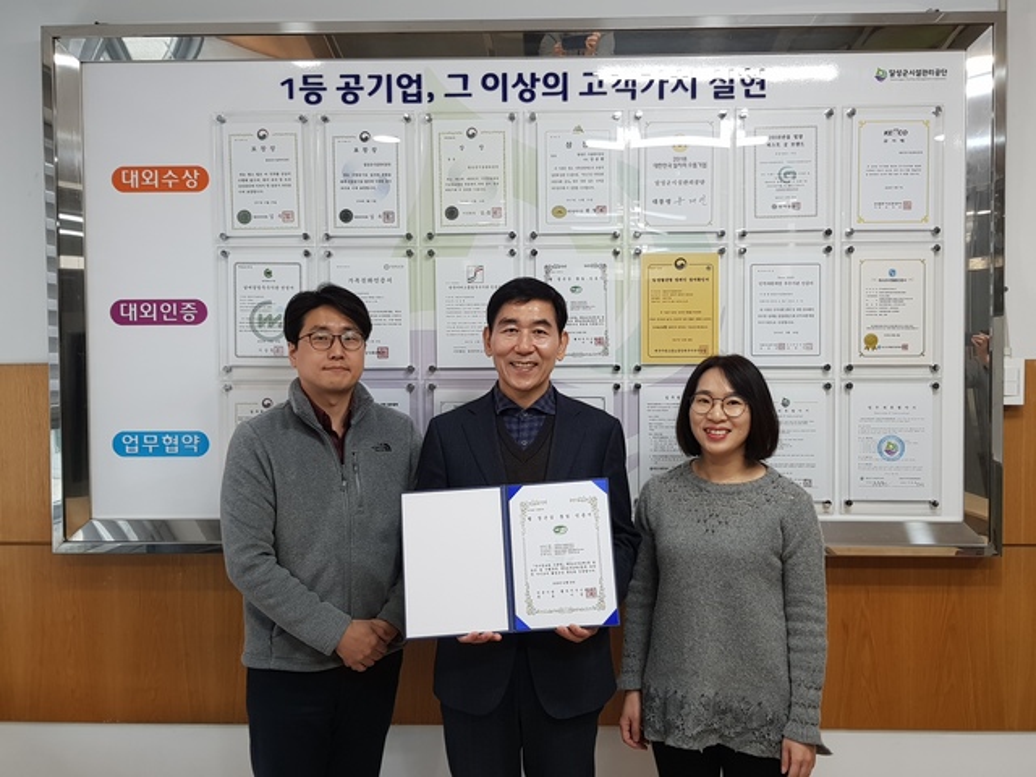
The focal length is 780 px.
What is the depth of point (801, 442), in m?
2.031
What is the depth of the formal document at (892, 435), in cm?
202.9
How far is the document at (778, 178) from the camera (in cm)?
202.2
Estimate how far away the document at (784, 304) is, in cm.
202.7
